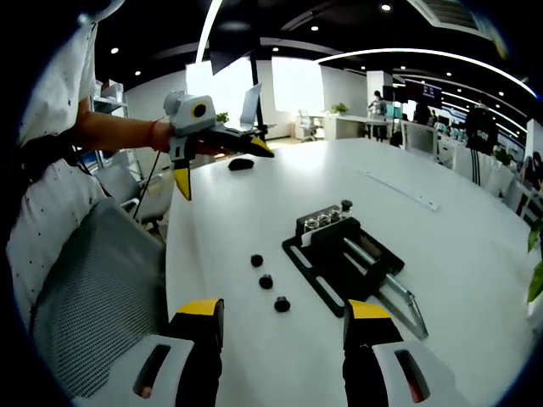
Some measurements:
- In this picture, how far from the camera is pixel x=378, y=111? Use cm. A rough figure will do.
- about 333 cm
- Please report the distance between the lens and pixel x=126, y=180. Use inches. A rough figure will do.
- about 46 in
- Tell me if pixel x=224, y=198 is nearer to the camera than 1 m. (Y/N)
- Y
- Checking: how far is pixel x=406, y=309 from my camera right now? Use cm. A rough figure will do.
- about 17 cm
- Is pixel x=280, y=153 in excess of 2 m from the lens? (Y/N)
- N
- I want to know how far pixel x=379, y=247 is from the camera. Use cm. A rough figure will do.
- about 25 cm
